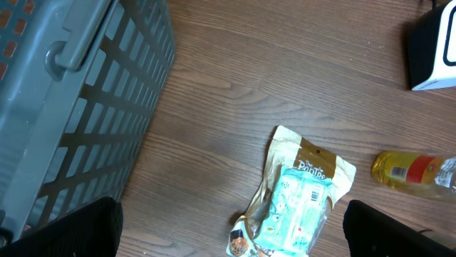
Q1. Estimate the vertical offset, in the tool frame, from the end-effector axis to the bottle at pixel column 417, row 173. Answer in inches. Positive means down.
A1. 4.6

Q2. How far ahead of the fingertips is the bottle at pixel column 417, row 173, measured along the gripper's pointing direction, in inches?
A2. 7.1

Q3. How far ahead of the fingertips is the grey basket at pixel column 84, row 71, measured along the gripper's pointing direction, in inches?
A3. 2.9

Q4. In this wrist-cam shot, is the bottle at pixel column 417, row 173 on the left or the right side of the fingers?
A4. right

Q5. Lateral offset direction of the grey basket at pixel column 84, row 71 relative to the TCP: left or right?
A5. left

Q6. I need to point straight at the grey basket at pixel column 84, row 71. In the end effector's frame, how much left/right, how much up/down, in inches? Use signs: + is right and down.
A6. (-3.5, -1.6)

